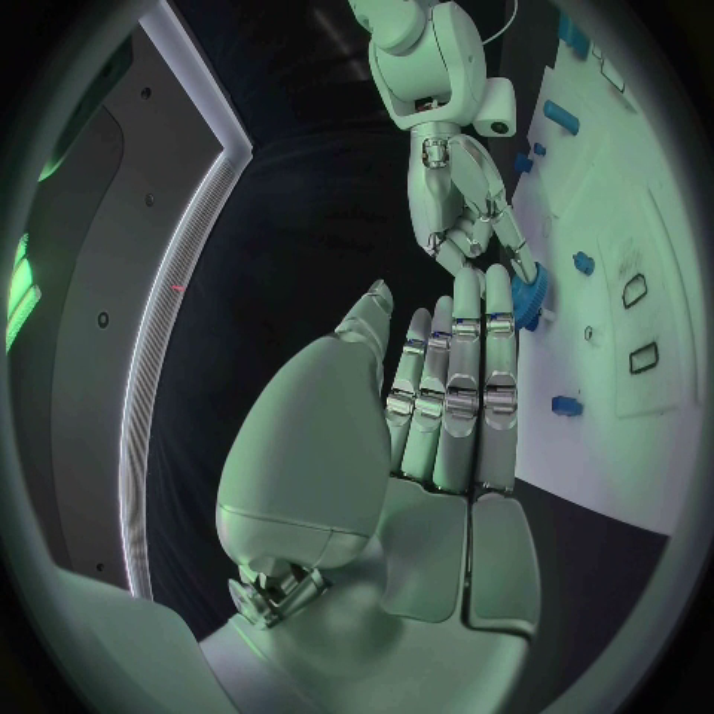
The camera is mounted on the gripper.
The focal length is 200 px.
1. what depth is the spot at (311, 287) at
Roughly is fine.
Roughly 705 millimetres from the viewpoint.
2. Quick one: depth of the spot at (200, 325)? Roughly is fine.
I'd say 848 millimetres.
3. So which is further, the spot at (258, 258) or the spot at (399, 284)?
I think the spot at (258, 258).
